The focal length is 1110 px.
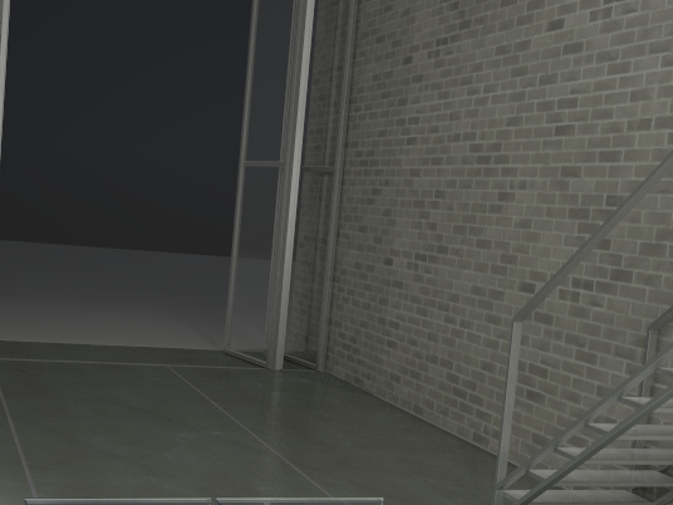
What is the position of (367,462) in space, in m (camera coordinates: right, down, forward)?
(0.20, 1.37, 7.17)

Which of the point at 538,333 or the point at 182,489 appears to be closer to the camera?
the point at 182,489

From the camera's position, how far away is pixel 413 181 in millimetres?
9451

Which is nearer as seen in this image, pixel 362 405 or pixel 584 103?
pixel 584 103

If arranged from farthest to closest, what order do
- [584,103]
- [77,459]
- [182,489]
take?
[584,103]
[77,459]
[182,489]

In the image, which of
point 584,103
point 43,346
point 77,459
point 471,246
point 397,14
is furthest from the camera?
point 43,346

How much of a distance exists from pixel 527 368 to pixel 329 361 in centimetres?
385

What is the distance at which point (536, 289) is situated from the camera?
744 centimetres

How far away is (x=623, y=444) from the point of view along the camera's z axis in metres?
6.39

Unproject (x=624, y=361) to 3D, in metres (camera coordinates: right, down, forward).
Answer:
(1.67, 0.63, 6.45)

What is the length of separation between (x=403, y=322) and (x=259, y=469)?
9.80 ft

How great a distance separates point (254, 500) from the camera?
5.01 m

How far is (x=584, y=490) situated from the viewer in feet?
20.0

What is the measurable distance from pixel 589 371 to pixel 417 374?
2489 millimetres

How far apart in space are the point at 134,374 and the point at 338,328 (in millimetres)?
2112

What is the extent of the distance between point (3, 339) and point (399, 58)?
4.92 meters

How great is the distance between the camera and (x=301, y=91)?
1083cm

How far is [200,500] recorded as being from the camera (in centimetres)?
493

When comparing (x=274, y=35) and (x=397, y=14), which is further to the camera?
(x=274, y=35)

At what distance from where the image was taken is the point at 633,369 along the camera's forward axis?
6.36 meters

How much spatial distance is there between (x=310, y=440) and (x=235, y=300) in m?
4.12

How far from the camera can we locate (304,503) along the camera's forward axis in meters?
5.05

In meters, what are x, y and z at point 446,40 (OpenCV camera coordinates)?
(0.88, -1.69, 9.07)
